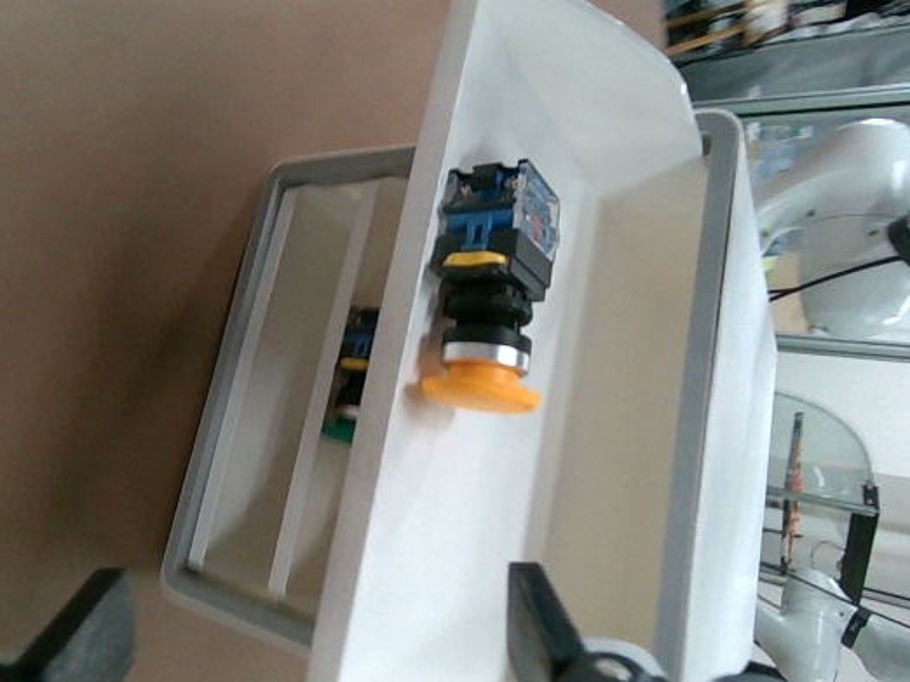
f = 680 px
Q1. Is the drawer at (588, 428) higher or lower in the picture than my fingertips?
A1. Higher

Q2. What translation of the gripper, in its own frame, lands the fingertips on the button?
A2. Right by 2.0in / up by 2.6in / forward by 2.4in

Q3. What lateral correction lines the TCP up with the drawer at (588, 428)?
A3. Right by 4.7in

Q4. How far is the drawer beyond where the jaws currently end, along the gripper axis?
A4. Approximately 6.5in

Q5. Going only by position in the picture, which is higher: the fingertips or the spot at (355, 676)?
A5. The fingertips

